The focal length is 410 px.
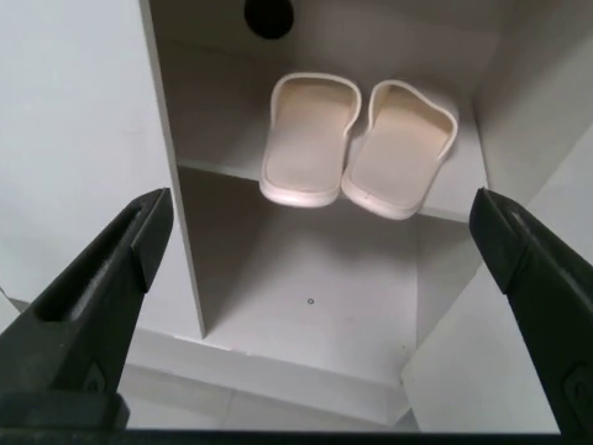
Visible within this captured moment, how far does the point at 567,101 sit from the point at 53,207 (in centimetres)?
40.8

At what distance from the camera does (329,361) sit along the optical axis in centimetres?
49.3

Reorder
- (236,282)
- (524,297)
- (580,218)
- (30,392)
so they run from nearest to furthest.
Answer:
1. (30,392)
2. (524,297)
3. (580,218)
4. (236,282)

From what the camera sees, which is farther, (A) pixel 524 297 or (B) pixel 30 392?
(A) pixel 524 297

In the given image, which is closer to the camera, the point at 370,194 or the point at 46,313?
the point at 46,313

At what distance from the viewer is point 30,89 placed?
267 mm

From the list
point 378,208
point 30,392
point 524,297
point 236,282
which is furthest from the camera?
point 236,282

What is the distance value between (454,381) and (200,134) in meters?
0.340

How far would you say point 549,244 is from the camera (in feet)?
0.309

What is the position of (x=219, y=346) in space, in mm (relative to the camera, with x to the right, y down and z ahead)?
(-96, 154, 499)

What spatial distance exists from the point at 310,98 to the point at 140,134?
0.195 m

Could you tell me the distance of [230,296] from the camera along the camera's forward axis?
0.535 meters

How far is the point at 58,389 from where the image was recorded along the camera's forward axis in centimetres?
6.7

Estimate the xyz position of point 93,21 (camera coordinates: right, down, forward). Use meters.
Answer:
(-0.116, -0.114, 0.226)

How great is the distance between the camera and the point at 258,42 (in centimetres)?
49.1

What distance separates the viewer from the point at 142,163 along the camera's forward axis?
29.7cm

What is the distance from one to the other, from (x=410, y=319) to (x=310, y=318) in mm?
132

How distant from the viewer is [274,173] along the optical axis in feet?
1.153

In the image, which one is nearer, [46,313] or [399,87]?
[46,313]

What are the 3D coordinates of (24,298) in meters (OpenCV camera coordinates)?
(-0.348, 0.097, 0.509)

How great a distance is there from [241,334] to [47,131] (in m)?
0.319

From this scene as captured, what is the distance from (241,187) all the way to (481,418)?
45.7cm

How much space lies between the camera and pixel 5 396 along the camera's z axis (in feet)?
0.197
